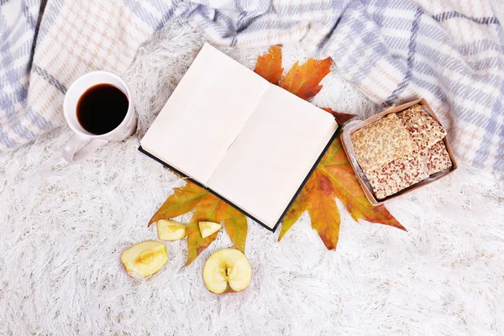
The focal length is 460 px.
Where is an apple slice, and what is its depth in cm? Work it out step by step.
Location: (227, 271)
Edge pixels: (203, 279), (249, 265)
Size in the image = √((249 − 203)² + (279 − 265)²) = 48 px
Actual size ≈ 7.4 cm
Depth = focal length × actual size ÷ size in the image = 460 × 7.4 ÷ 48 = 70.9 cm
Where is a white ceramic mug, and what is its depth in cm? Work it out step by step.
Location: (81, 134)
Edge pixels: (76, 161), (108, 72)
Size in the image = √((108 − 76)² + (161 − 72)²) = 95 px
Actual size ≈ 13.1 cm
Depth = focal length × actual size ÷ size in the image = 460 × 13.1 ÷ 95 = 63.4 cm
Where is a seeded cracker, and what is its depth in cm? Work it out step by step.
Location: (381, 143)
Edge pixels: (354, 153), (407, 132)
Size in the image = √((407 − 354)² + (153 − 132)²) = 57 px
Actual size ≈ 8.3 cm
Depth = focal length × actual size ÷ size in the image = 460 × 8.3 ÷ 57 = 67.0 cm
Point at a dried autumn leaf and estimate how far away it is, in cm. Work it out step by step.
Location: (327, 193)
Edge pixels: (291, 205), (382, 205)
Size in the image = 382 − 291 = 91 px
Actual size ≈ 14.0 cm
Depth = focal length × actual size ÷ size in the image = 460 × 14.0 ÷ 91 = 70.8 cm
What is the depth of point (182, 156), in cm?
67.7
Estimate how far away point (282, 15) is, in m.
0.715
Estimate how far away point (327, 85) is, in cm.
72.6
